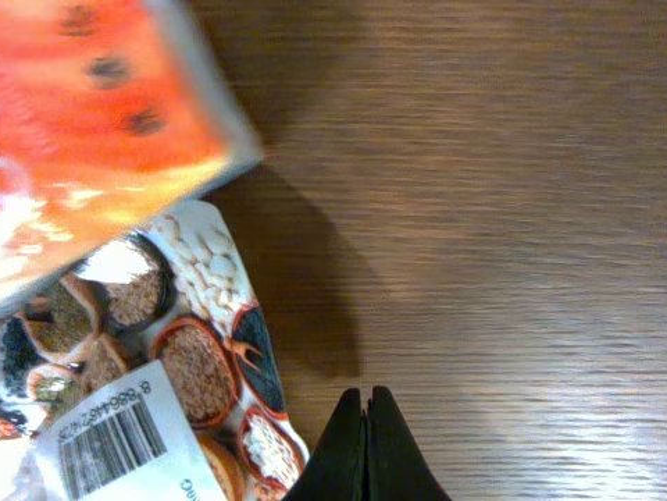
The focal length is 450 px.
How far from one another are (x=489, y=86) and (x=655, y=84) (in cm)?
3.2

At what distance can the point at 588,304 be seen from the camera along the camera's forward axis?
9.4cm

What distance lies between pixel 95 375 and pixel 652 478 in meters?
0.132

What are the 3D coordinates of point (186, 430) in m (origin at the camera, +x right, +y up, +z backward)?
(-0.030, -0.037, -0.095)

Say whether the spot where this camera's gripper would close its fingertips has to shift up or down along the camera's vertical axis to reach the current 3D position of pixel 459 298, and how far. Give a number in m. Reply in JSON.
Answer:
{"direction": "up", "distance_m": 0.023}

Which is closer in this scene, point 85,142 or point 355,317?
point 85,142

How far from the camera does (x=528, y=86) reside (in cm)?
8.5

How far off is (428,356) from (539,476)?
4.3 centimetres

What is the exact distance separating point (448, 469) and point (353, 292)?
0.171 feet

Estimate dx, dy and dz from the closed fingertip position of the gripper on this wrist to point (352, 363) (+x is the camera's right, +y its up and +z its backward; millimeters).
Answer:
(-2, 7, -12)

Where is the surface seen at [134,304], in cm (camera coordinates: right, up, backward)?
(-4.1, -1.1, -9.7)

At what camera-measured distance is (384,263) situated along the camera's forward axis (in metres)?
0.099

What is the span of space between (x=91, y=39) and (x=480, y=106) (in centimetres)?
6.8

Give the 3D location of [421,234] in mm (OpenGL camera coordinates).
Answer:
(19, 3, -96)

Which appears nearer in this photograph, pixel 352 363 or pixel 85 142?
pixel 85 142

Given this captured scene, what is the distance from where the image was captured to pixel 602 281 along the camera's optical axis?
0.304 feet

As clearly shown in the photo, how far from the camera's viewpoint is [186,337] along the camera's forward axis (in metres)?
0.096

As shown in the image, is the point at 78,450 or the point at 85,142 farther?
the point at 78,450

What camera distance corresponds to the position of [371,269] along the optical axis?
0.328 ft

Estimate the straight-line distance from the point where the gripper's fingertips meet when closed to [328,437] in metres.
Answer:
0.025

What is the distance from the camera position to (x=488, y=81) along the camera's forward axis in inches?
3.40

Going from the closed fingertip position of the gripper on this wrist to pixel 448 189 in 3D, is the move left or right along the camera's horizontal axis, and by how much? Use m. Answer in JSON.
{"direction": "right", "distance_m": 0.017}

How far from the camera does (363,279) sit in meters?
0.101

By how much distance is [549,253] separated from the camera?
9.3 cm

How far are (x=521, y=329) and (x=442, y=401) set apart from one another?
0.026 metres
